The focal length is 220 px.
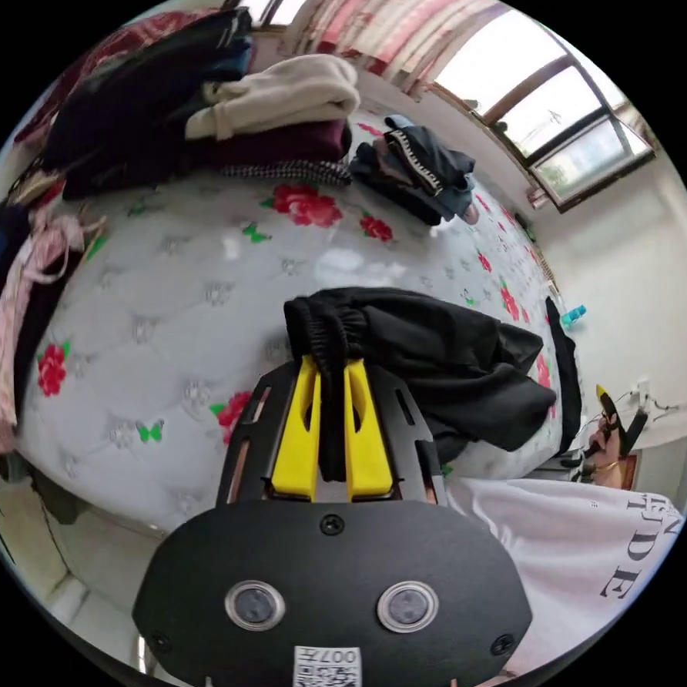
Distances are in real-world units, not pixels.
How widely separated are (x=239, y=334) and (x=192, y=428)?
5.92 inches

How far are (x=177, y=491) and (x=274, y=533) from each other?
30.0 cm

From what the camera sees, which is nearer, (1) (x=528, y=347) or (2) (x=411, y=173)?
(2) (x=411, y=173)

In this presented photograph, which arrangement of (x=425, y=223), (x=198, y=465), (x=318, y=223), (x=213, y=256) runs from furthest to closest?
(x=425, y=223), (x=318, y=223), (x=213, y=256), (x=198, y=465)

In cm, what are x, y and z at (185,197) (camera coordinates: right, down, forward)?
(-32.3, -30.9, 32.1)

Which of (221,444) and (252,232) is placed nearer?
(221,444)

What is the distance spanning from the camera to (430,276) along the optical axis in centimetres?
52.1

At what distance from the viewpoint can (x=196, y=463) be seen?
0.222 m

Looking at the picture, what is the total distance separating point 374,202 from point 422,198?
0.476ft

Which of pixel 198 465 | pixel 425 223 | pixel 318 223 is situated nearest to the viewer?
pixel 198 465

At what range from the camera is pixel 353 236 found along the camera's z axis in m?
0.453

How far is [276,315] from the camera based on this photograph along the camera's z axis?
331 mm

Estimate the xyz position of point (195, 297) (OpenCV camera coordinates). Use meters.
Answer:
(-0.228, -0.074, 0.287)

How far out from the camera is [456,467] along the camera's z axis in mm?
387

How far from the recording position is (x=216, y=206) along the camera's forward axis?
34.4cm

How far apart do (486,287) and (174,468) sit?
3.084 ft

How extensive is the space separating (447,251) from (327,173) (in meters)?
0.417

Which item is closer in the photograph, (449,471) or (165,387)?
(165,387)

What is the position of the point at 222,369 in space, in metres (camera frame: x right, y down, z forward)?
(-0.170, 0.035, 0.278)

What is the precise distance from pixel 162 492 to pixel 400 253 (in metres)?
0.651

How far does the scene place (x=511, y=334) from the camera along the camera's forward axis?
0.598 metres

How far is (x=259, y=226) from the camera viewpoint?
1.209ft

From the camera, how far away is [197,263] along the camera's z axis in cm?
30.1
